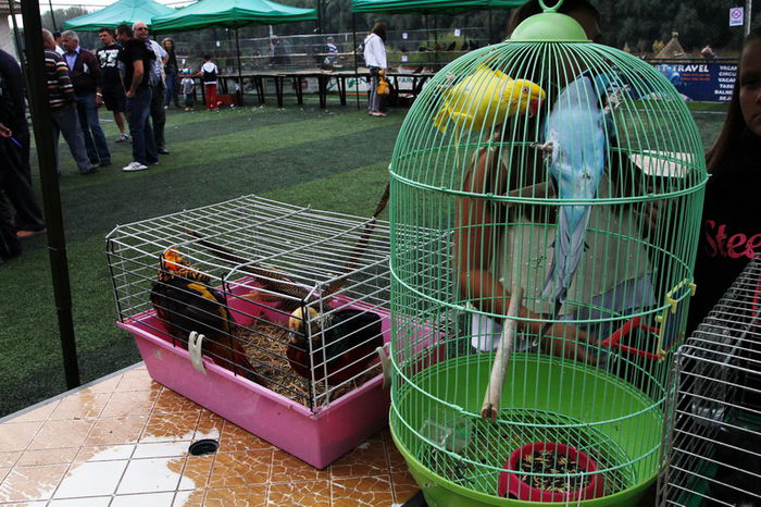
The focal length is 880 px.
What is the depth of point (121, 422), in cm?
158.1
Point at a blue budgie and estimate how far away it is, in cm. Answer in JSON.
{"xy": [573, 178], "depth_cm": 118.9}
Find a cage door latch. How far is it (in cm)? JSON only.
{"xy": [385, 366], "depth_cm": 146.7}
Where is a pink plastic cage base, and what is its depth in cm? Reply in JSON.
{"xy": [260, 400], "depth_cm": 148.1}
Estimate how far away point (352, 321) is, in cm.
151.4
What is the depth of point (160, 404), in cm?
164.2
